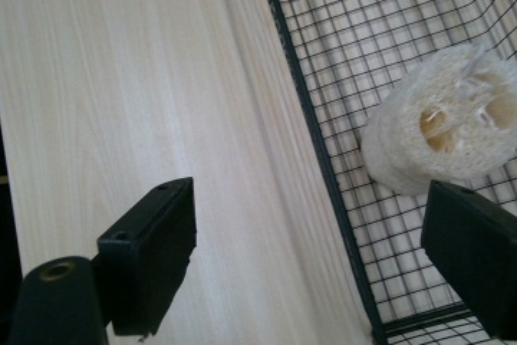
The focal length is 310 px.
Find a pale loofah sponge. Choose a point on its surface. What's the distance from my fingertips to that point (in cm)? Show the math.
Where the fingertips would meet: at (302, 190), depth ~ 11.2 cm
Pale loofah sponge: at (447, 128), depth ~ 14.6 cm
Forward = object depth - fingertip depth = 14.6 - 11.2 = 3.4 cm
Right of the fingertips ~ 7.1 cm
Down from the fingertips ~ -2.7 cm
Total distance = sqrt(forward**2 + right**2 + down**2) = sqrt(3.4**2 + 7.1**2 + (-2.7)**2) = 8.3 cm
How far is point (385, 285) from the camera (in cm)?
21.0
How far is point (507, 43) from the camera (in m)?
0.22
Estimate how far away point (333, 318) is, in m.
0.21
